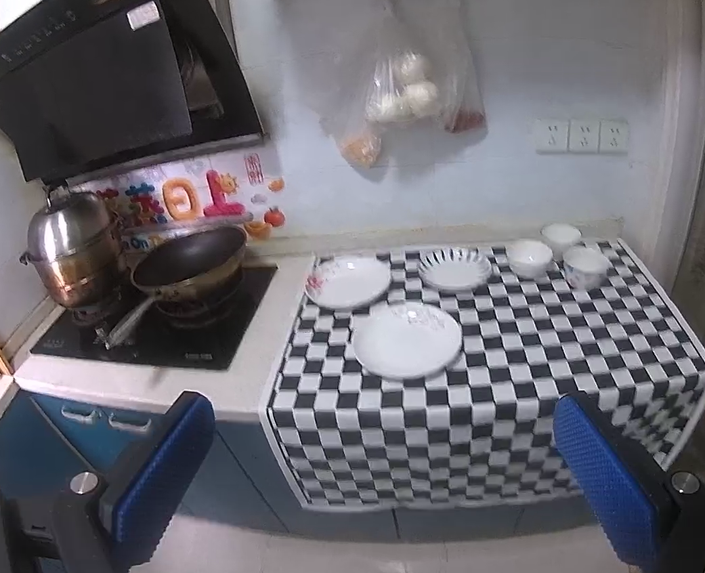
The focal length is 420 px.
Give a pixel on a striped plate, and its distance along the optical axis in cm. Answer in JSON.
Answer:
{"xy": [455, 269], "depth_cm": 92.0}

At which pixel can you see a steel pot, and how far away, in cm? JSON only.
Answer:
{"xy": [71, 246], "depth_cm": 79.5}

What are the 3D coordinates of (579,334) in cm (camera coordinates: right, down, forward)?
(41.9, 9.2, 68.5)

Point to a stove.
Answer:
[156,320]

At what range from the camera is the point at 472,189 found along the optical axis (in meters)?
0.943

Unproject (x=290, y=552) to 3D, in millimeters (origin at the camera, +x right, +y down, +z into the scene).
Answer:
(-203, 812, 1072)

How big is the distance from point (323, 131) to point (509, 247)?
507 millimetres

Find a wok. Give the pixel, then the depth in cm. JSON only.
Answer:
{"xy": [189, 263], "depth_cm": 95.1}

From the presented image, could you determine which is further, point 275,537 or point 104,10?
point 275,537

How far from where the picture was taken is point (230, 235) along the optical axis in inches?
36.84

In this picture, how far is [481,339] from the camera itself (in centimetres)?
72.4

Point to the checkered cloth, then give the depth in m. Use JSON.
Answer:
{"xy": [548, 354], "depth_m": 0.661}

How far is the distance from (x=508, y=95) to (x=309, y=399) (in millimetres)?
747

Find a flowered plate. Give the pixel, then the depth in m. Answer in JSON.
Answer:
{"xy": [349, 281], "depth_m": 0.949}

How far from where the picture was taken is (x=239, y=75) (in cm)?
73.2

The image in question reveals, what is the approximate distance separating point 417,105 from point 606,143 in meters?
0.493

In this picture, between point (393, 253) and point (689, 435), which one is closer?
point (689, 435)

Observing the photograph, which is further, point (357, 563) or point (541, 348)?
point (357, 563)

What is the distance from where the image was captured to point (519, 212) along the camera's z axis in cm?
95.9

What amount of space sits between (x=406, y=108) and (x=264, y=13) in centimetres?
39.6

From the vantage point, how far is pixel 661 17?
590 millimetres

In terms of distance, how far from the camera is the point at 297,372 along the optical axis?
0.716 metres

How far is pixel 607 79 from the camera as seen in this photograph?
0.734 meters
